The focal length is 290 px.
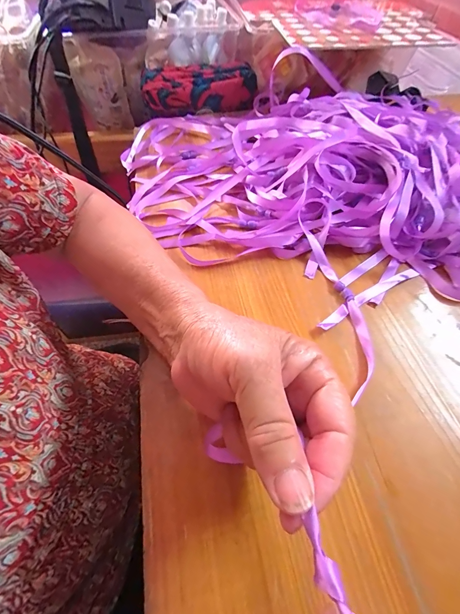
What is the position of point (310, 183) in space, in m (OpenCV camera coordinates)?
(0.088, -0.135, 0.317)

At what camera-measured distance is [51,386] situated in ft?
0.838

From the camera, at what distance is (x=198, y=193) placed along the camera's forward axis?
0.357 meters

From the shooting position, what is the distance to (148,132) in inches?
17.33

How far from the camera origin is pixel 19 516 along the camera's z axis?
0.212 meters

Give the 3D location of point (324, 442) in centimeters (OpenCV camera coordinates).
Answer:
(4.1, 5.9, 12.7)

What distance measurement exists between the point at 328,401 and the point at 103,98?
22.91 inches

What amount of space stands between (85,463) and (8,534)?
0.071m

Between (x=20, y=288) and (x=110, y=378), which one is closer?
(x=20, y=288)

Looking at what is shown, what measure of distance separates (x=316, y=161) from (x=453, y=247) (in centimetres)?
16.2

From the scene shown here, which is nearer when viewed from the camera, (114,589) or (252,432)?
(252,432)

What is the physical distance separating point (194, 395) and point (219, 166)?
1.066 ft

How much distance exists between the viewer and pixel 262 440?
0.119 metres

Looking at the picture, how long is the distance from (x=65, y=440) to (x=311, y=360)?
23.9 cm

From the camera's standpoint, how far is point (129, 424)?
342 millimetres

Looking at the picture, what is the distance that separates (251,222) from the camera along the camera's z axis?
0.320 meters

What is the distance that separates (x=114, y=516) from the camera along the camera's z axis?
11.89 inches

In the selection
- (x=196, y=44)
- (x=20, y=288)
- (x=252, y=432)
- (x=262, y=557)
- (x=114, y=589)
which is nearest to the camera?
(x=252, y=432)

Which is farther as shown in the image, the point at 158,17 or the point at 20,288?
the point at 158,17

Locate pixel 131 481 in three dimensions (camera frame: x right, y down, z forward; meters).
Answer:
(-0.112, 0.199, 0.332)

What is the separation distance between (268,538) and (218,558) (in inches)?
1.23

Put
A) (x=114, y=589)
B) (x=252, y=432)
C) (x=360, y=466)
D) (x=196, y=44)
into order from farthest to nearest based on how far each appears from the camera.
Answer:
(x=196, y=44) > (x=114, y=589) > (x=360, y=466) > (x=252, y=432)

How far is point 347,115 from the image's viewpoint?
354 mm
